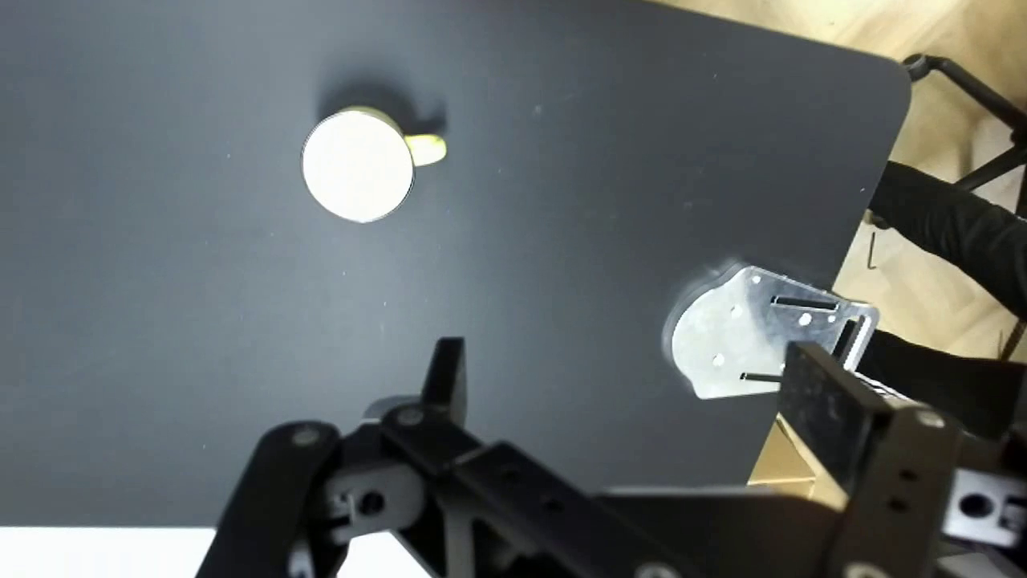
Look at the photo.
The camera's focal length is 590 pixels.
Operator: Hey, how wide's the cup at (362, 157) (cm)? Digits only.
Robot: 9.0
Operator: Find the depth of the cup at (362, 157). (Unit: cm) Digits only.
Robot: 50.6
